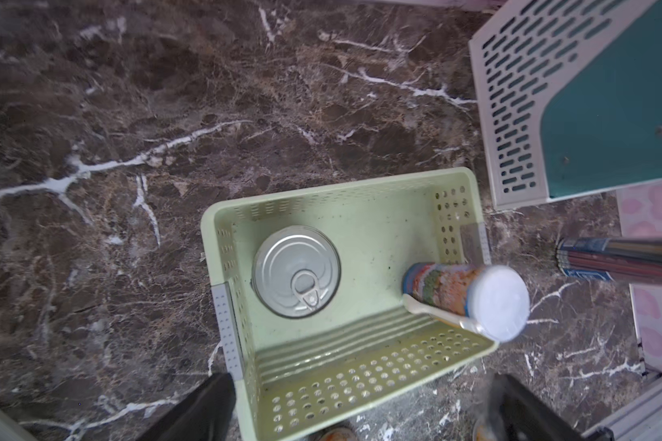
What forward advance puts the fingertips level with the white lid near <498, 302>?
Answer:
134 millimeters
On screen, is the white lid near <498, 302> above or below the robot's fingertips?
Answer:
above
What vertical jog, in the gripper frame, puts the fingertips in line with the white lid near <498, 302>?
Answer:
down by 77 millimeters
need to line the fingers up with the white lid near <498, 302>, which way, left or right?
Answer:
right
